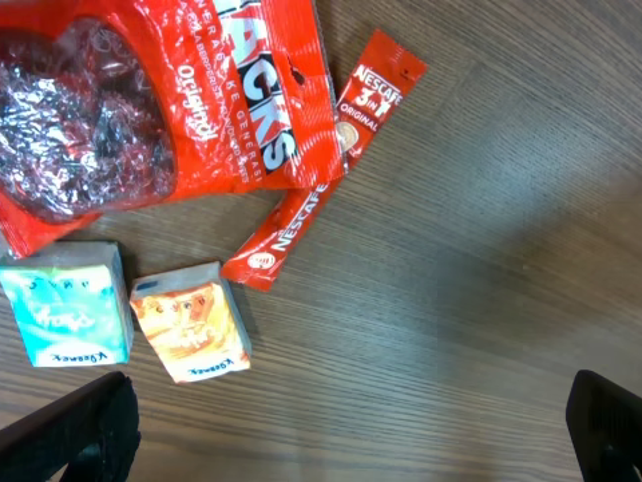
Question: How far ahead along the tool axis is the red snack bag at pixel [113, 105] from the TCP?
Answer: about 100 mm

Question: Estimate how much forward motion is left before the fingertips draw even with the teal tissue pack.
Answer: about 115 mm

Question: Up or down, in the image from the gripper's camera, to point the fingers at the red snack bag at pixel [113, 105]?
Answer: up

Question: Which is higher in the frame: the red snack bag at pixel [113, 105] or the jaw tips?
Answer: the red snack bag at pixel [113, 105]

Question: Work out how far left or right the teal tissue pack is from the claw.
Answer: left by 145 mm

